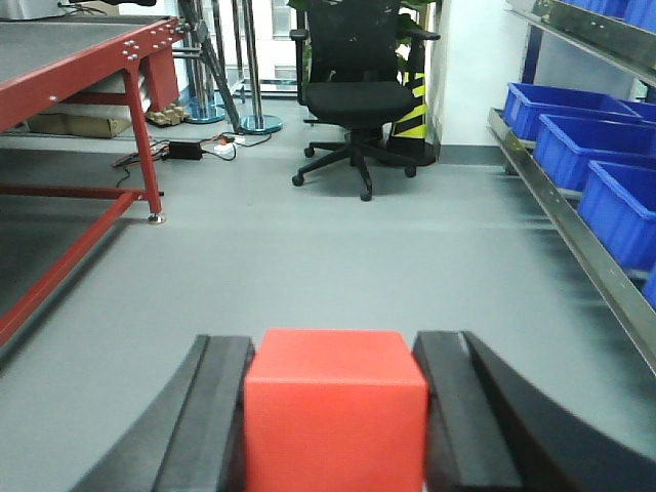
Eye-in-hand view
Q: Is the distance from the camera to the spot at pixel x=146, y=174 greater than the distance to the spot at pixel x=19, y=382? Format: JSON
A: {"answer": true}
Q: Tell me the distance from the camera to the magnetic block at x=336, y=410. Measure in m. Format: JSON
A: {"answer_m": 0.09}
Q: checking depth order, the spot at pixel x=495, y=85 or the spot at pixel x=408, y=287 nearer the camera? Format: JSON
A: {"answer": "spot at pixel x=408, y=287"}
Q: For this image, determine the depth of the spot at pixel x=435, y=136. Measure in m. Format: JSON
A: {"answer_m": 2.83}
Q: What's the distance to the spot at pixel x=350, y=36 from the camera position (m)? Format: JSON
A: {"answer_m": 2.52}
Q: Give me the range from the camera to the spot at pixel x=488, y=45. Measure in m. Format: JSON
A: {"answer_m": 2.48}
Q: How far is the spot at pixel x=435, y=136 from the magnetic block at x=336, y=410 (m)? Format: JSON
A: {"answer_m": 2.86}
